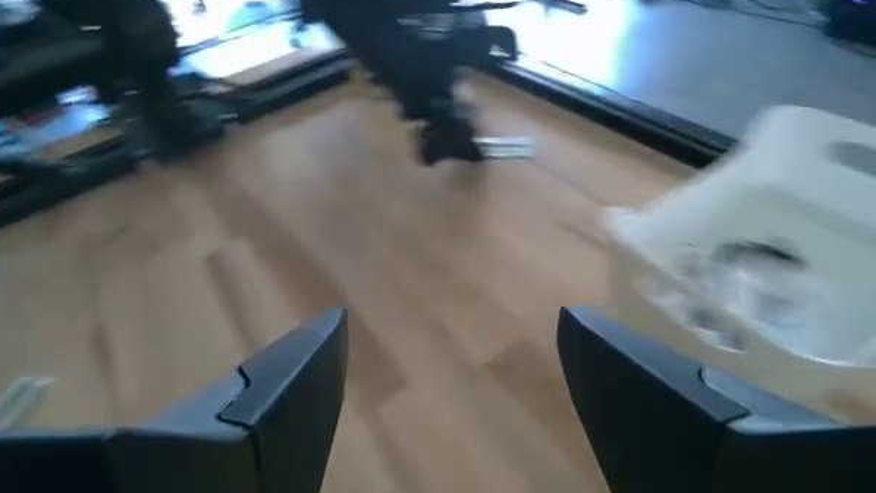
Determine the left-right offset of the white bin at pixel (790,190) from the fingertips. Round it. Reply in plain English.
With respect to the gripper tips, the lateral displacement of the white bin is 27 centimeters to the right.

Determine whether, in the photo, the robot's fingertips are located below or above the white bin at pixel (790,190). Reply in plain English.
The robot's fingertips appear below the white bin at pixel (790,190) in the photo.

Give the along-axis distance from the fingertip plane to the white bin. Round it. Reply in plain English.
To be level with the white bin, the gripper must still advance 25 centimeters.

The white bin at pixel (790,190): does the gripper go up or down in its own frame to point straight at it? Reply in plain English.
For pointing at the white bin at pixel (790,190), the required vertical shift in the gripper frame is down.

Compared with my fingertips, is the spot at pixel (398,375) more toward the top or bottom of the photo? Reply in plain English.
The spot at pixel (398,375) is closer to the bottom edge than the fingertips.

